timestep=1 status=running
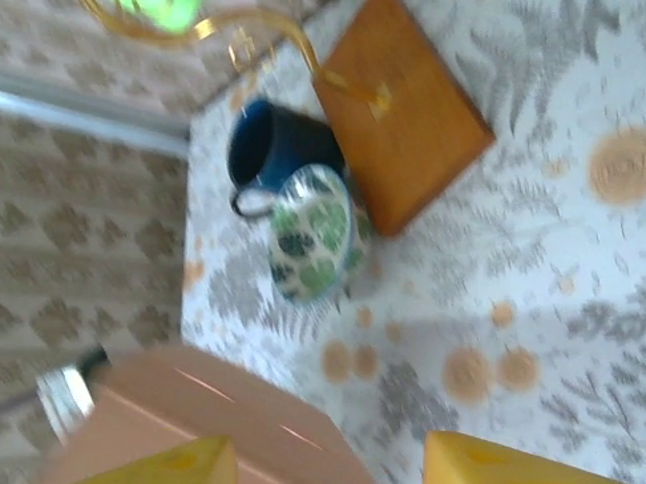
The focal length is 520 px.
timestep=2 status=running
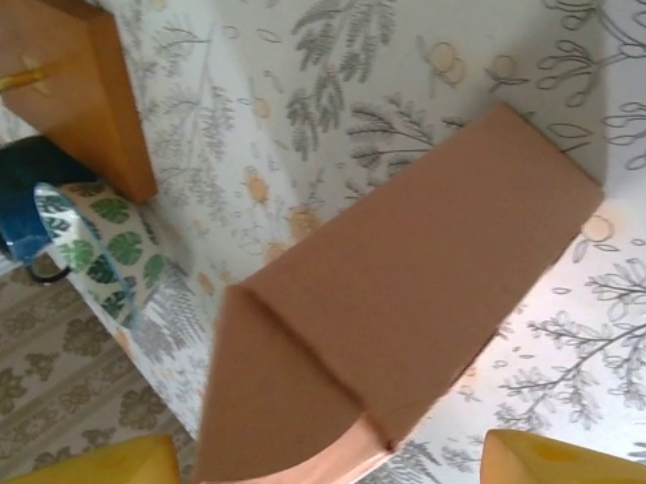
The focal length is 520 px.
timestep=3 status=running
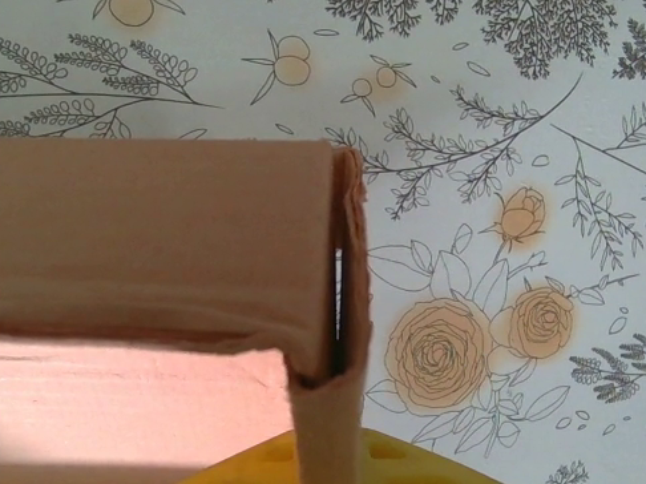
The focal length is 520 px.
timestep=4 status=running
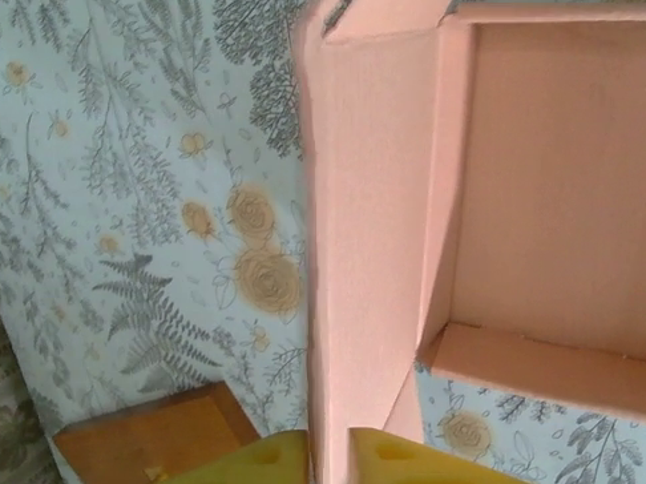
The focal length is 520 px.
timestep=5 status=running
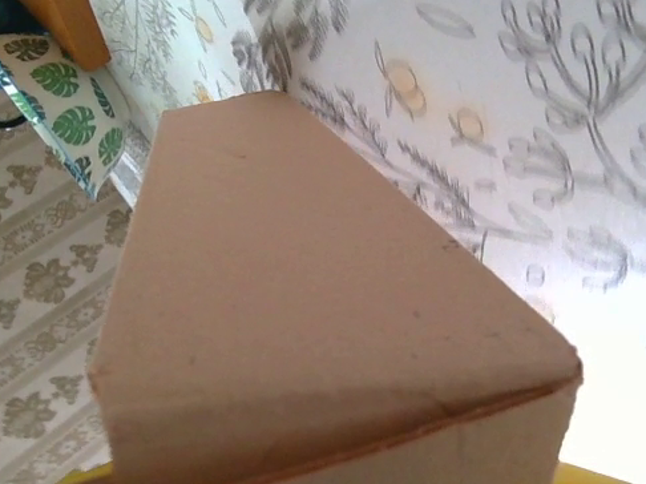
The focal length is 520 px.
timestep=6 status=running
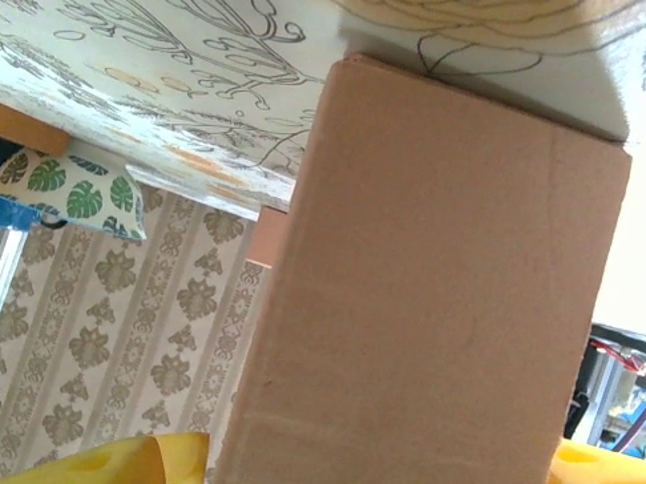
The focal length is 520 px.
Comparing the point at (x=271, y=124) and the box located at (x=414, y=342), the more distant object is the point at (x=271, y=124).
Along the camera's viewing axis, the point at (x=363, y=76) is 6 cm out.
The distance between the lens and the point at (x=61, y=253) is 85 cm.
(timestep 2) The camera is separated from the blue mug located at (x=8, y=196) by 39 cm.
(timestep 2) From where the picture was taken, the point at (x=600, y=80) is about 13 cm away.
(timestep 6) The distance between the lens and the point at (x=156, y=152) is 28 cm.
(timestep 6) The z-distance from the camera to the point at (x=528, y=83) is 6 cm.
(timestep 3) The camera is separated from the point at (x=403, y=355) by 17 cm.
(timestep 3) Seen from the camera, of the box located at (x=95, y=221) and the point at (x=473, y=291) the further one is the point at (x=473, y=291).
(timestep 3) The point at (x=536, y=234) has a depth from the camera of 18 cm.
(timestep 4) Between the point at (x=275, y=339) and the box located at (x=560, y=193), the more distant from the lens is the point at (x=275, y=339).
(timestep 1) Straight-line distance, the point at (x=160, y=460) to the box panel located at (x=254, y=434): 10 cm.
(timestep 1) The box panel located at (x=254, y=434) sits 18 cm from the camera.
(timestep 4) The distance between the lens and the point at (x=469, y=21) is 19 cm.
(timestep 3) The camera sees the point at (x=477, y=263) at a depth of 18 cm.
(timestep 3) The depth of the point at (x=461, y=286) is 18 cm.
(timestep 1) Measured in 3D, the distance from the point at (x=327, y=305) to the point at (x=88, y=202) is 48 cm.
